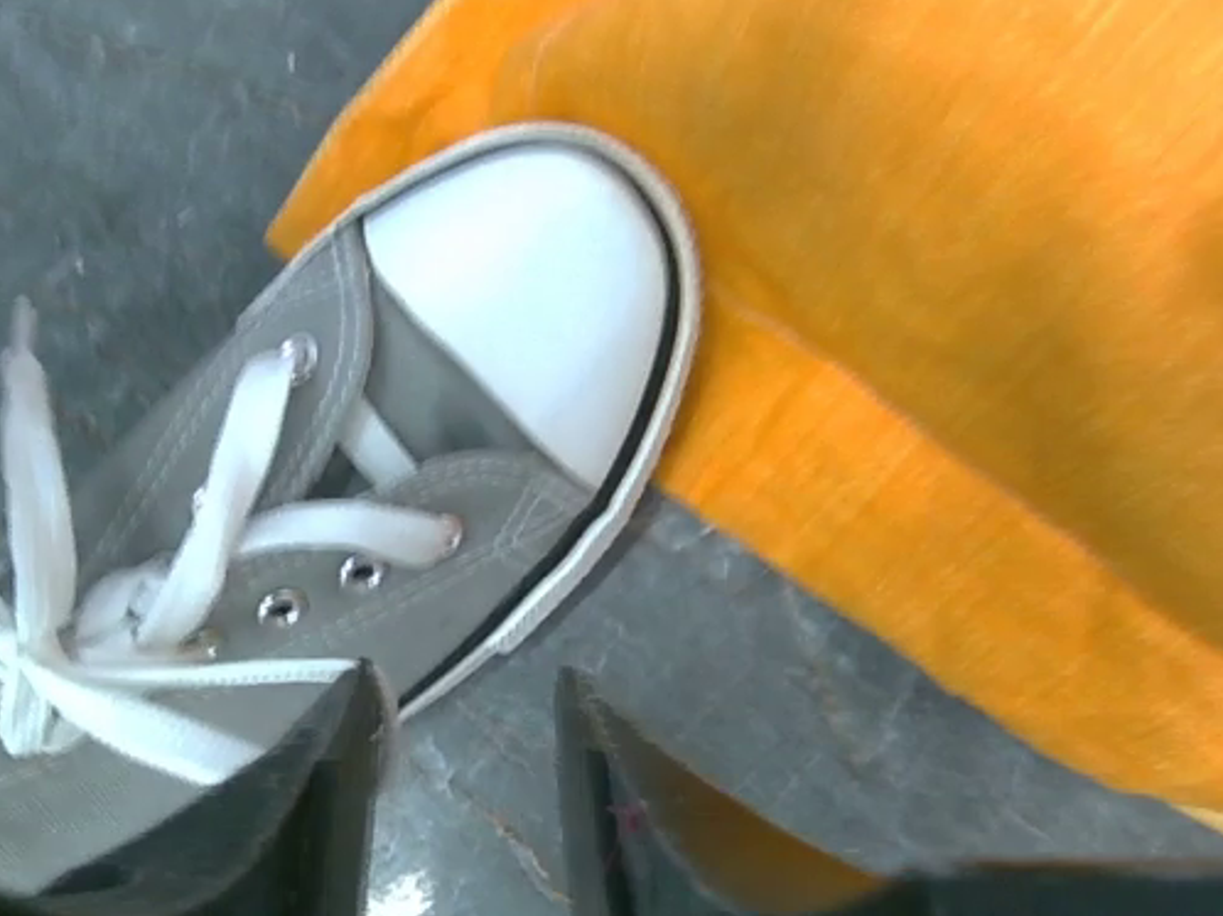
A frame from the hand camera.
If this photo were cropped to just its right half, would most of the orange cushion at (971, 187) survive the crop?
Yes
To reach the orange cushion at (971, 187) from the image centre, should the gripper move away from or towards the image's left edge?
Away from
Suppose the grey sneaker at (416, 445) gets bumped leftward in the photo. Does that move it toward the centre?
No
